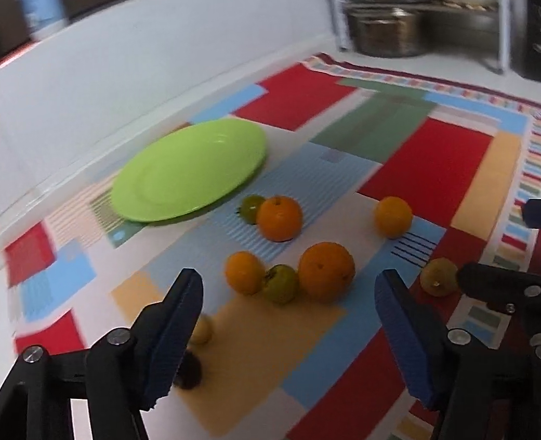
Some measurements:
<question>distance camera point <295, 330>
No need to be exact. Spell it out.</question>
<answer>two hundred nineteen millimetres</answer>
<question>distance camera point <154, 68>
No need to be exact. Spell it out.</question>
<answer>four hundred forty-nine millimetres</answer>
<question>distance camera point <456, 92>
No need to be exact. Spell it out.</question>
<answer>four hundred twenty-nine millimetres</answer>
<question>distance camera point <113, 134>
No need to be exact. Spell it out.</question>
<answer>four hundred forty-nine millimetres</answer>
